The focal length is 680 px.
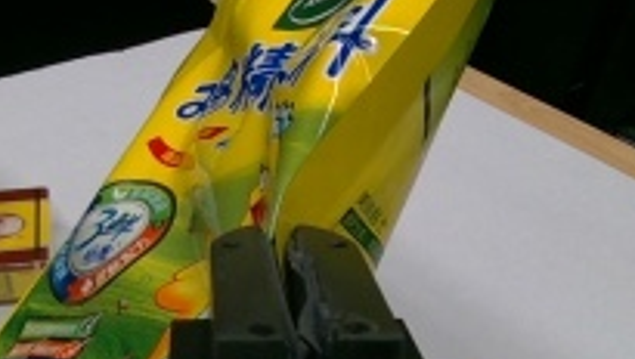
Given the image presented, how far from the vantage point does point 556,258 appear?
372mm

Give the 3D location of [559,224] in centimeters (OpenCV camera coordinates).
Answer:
(13.2, 2.6, 39.6)

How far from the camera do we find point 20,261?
279 mm

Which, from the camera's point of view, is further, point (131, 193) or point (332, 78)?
point (131, 193)

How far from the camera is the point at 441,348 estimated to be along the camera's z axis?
30.5 centimetres

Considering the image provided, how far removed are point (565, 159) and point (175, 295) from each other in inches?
14.14

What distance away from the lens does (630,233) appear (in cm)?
39.8

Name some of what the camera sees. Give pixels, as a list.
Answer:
- pouch [271, 109]

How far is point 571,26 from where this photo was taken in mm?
1596

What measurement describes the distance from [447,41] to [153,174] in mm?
79

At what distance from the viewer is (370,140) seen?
0.124m

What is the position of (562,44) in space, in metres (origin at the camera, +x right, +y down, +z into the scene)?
(0.536, -0.297, 1.625)

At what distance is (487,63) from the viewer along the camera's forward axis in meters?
1.773

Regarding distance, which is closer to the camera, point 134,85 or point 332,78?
point 332,78

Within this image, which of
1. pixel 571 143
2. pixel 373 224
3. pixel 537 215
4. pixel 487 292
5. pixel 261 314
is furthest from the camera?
pixel 571 143

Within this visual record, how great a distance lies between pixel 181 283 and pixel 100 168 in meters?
0.249

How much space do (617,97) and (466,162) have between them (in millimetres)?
1532

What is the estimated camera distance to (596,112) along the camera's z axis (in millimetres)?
1731
